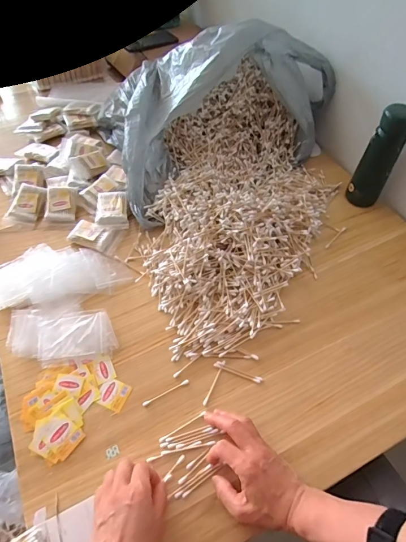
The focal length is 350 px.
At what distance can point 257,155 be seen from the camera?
75.4cm

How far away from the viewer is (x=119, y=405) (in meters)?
0.472

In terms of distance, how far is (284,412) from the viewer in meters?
0.469

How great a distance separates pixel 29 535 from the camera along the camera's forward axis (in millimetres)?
384

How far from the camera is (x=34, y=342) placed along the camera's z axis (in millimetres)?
518

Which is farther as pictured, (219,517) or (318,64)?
(318,64)

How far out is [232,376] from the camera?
49.4 cm

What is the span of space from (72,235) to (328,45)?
608 mm

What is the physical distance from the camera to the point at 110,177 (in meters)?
0.713

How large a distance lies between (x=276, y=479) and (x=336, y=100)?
69.6 centimetres

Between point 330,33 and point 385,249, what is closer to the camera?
point 385,249

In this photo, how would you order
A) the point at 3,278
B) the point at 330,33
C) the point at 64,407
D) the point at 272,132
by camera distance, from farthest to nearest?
the point at 272,132 > the point at 330,33 > the point at 3,278 > the point at 64,407

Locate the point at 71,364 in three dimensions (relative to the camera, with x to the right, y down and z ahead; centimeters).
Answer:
(-18.9, 13.5, 50.3)

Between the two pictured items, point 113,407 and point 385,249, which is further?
point 385,249

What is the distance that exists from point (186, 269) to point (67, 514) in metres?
0.349

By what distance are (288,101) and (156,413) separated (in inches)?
24.56

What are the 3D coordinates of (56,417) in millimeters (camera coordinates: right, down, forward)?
(-191, 191, 455)

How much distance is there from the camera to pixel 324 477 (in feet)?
1.402

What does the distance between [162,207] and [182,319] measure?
0.723 feet

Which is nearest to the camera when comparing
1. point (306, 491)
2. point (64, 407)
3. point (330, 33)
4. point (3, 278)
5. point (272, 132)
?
point (306, 491)

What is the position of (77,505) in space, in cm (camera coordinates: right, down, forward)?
(-14.6, 27.2, 40.6)

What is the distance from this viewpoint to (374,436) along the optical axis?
44.7 centimetres

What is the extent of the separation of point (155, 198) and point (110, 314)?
0.241 m
